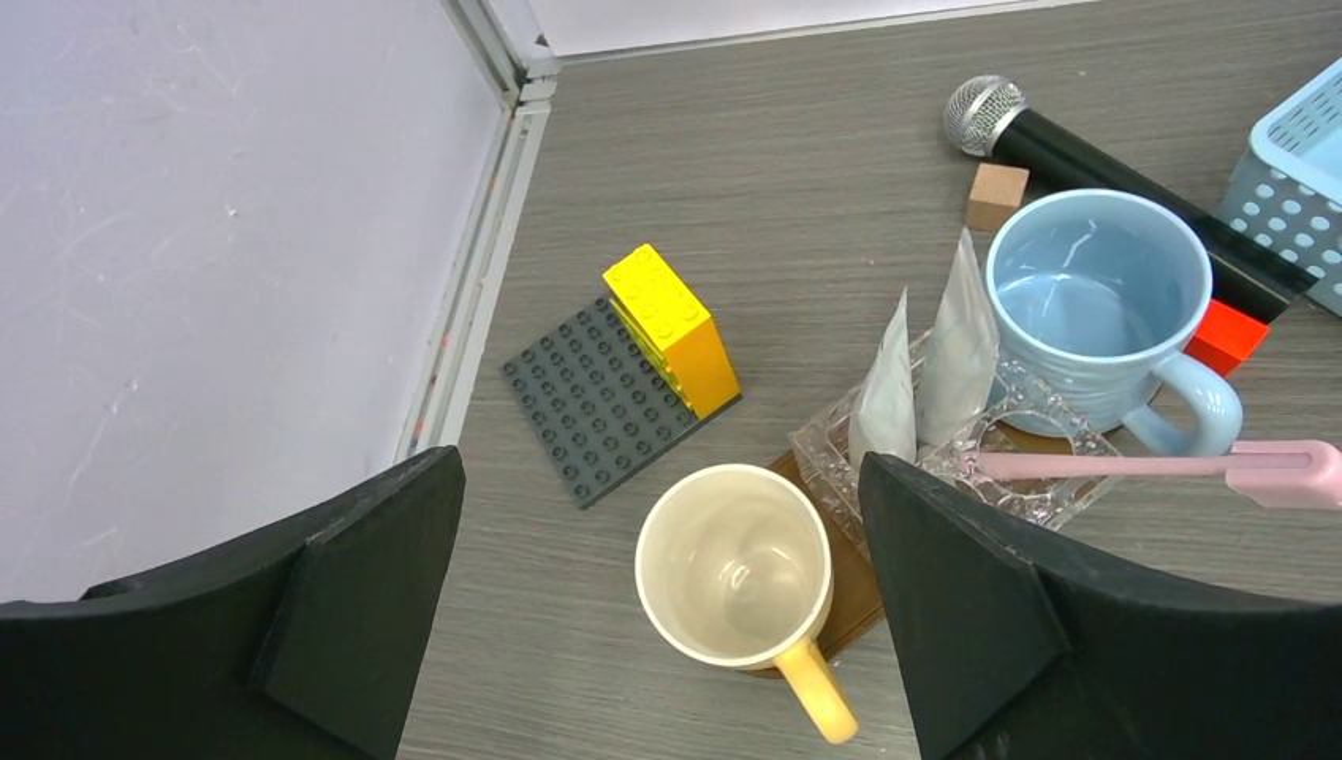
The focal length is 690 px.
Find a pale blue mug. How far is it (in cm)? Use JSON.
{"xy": [1097, 269], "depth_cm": 36.7}
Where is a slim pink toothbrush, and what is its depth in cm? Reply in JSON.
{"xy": [1284, 474], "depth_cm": 20.1}
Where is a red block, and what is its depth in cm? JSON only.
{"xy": [1227, 336], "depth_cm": 36.2}
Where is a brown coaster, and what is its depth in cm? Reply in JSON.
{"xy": [855, 613], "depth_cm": 35.1}
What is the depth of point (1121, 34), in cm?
48.9
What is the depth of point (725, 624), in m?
0.348
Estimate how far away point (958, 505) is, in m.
0.107
